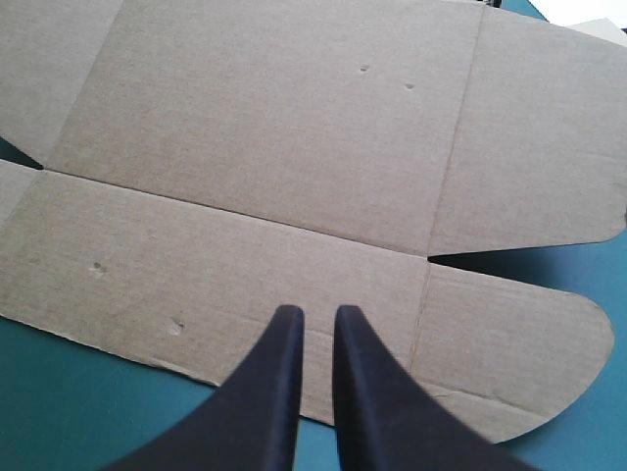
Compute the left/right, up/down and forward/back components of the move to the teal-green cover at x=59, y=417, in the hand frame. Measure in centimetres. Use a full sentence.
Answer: Relative to the gripper's fingertips, the teal-green cover at x=59, y=417 is positioned 13.6 centimetres left, 12.0 centimetres down and 10.0 centimetres forward.
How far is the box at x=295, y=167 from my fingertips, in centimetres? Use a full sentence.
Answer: From the end effector fingertips to the box at x=295, y=167 it is 19.8 centimetres.
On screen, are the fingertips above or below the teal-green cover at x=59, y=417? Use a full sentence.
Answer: The fingertips appear above the teal-green cover at x=59, y=417 in the image.
